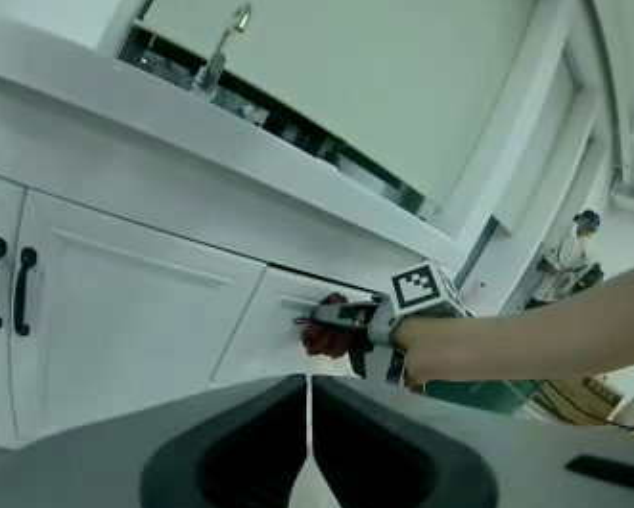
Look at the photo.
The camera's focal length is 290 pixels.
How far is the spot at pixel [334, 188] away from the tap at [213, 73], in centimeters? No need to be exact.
41 cm
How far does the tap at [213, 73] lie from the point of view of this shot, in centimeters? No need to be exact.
50 cm
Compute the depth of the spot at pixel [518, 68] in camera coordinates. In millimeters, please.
1222 mm
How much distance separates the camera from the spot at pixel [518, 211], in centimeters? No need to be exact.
191 cm
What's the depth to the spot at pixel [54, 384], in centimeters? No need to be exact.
29 cm
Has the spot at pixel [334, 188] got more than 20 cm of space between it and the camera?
yep
